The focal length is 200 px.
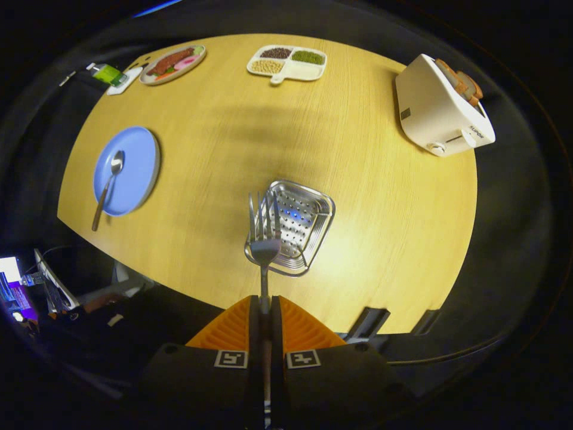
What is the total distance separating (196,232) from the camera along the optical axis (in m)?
0.30

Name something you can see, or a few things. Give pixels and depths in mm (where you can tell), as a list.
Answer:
- blue plate (136, 161): 295 mm
- metal spoon (108, 186): 289 mm
- white toaster (440, 110)
- metal fork (263, 230)
- metal cutlery holder (305, 222): 290 mm
- round wooden table (370, 197): 292 mm

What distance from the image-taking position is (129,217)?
0.31 metres

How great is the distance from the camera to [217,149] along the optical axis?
30.1 centimetres

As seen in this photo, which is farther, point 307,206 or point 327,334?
point 307,206

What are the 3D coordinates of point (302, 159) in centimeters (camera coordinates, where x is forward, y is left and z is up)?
(29.6, -2.7, 10.0)

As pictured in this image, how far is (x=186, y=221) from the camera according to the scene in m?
0.30

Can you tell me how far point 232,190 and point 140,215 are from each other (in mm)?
202

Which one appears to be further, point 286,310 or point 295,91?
point 295,91

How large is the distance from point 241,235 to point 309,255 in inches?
4.43

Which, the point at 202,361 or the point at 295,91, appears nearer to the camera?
the point at 202,361

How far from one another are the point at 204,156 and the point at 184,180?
0.06 metres

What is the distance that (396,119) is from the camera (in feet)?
0.94

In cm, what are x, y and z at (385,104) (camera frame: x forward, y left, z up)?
(28.7, -20.1, 24.7)

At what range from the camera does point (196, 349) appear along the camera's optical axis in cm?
5.8

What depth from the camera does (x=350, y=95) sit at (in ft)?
0.95

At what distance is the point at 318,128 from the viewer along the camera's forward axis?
29.4cm

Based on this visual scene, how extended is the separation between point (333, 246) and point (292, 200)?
0.10 meters
